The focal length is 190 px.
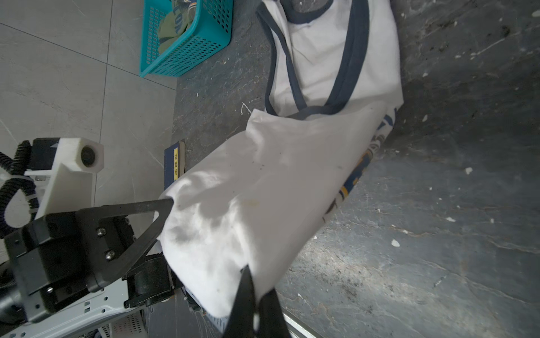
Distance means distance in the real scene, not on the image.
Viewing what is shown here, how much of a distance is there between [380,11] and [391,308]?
322 mm

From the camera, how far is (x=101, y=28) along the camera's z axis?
1.804ft

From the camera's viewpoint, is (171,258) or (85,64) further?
(85,64)

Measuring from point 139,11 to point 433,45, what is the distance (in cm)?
78.4

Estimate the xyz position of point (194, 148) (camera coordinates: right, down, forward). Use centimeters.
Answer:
(-18.1, -5.4, 53.0)

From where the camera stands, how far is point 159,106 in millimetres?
672

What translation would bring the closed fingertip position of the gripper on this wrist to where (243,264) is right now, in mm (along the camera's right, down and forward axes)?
(-7, -3, 6)

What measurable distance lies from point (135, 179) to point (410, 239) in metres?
0.73

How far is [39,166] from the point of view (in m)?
0.17

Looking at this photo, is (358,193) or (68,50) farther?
(68,50)

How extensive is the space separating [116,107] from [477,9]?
2.533 feet

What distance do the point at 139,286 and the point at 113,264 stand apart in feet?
0.86

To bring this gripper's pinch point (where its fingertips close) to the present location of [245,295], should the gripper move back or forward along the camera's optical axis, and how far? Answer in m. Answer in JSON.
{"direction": "back", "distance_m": 0.022}

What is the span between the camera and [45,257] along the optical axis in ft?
0.47

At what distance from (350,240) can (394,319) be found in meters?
0.09

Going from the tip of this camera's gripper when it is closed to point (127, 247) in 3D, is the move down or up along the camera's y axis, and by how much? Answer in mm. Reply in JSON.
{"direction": "down", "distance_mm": 20}

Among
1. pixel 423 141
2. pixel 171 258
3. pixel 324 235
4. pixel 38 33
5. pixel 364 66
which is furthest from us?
pixel 38 33

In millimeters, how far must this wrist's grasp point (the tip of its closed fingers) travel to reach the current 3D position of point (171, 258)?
94

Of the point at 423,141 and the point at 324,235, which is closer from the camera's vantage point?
the point at 423,141

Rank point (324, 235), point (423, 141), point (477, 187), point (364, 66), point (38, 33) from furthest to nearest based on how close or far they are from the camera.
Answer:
point (38, 33) → point (324, 235) → point (364, 66) → point (423, 141) → point (477, 187)

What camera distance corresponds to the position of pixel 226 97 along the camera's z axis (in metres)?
0.44

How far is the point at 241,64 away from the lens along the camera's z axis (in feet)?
1.35

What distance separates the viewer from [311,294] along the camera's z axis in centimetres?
28.1

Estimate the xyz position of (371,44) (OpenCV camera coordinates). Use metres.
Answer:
(0.136, -0.141, 0.229)

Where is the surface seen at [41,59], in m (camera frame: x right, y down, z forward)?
(-0.546, -0.260, 0.475)

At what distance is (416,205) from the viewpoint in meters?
0.21

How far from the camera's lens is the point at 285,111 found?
32.2 centimetres
